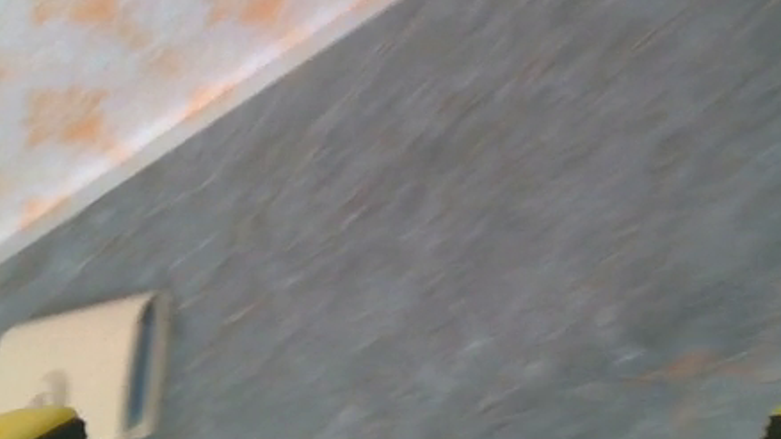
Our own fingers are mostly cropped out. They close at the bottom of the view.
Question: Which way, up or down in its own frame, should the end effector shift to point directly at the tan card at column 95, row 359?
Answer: down

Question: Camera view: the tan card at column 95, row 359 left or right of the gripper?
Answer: left

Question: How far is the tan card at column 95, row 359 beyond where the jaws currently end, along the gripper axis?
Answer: approx. 20.9 centimeters

